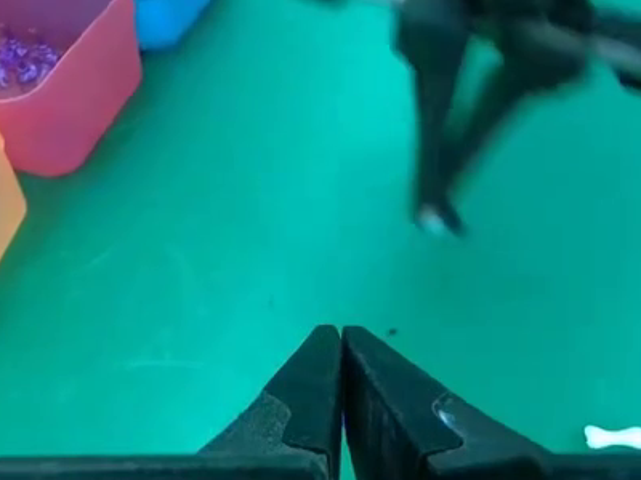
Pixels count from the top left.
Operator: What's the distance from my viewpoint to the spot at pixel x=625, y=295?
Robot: 30.0 centimetres
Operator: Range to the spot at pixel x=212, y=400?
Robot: 25.9 centimetres
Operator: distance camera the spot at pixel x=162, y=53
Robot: 43.0 centimetres
